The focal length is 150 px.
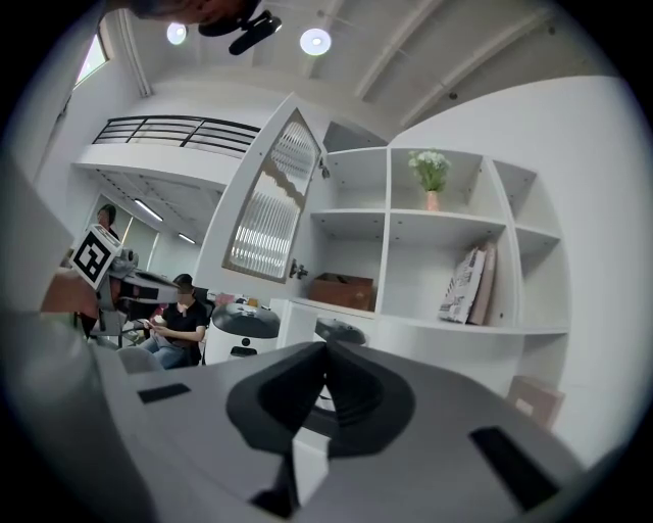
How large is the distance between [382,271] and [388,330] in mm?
388

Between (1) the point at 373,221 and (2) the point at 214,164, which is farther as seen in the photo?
(2) the point at 214,164

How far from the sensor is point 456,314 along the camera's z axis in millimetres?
375

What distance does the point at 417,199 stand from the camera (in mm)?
649

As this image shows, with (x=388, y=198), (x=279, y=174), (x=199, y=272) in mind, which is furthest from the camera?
(x=388, y=198)

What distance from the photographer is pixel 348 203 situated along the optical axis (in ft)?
2.562

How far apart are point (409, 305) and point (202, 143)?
10.812 ft

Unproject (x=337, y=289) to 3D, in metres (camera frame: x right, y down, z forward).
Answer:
(0.031, 0.080, 0.479)

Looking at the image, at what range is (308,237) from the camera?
56.0 cm

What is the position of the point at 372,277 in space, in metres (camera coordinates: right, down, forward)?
(0.193, 0.056, 0.635)

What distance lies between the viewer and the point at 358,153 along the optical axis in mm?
568

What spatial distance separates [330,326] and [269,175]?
1.227 meters

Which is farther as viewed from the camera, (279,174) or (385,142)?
(385,142)

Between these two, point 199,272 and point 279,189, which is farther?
point 279,189

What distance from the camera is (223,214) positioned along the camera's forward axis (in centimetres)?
25.9

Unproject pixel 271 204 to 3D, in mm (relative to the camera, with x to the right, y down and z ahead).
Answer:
(-146, -157, 379)

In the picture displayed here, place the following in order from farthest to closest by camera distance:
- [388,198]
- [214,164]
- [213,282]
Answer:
1. [214,164]
2. [388,198]
3. [213,282]

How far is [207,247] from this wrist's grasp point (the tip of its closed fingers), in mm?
259

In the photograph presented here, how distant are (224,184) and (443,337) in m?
2.475

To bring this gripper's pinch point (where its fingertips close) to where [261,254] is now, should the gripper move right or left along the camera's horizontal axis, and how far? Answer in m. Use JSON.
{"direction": "left", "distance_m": 0.157}

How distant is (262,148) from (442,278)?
0.759m

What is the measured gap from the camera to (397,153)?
518 millimetres

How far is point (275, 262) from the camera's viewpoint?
41.6 cm

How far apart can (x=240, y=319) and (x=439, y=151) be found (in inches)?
52.18

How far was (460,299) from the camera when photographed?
385mm

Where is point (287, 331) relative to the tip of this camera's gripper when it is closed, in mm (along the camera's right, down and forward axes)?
(-124, 167, 367)

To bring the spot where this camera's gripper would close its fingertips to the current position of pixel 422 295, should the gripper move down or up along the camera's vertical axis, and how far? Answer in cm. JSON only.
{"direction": "down", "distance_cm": 7.6}
